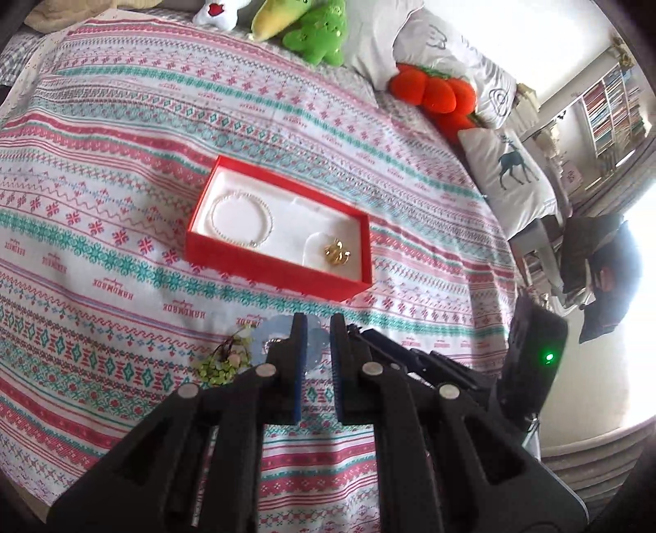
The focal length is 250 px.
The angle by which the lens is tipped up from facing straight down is 38°.
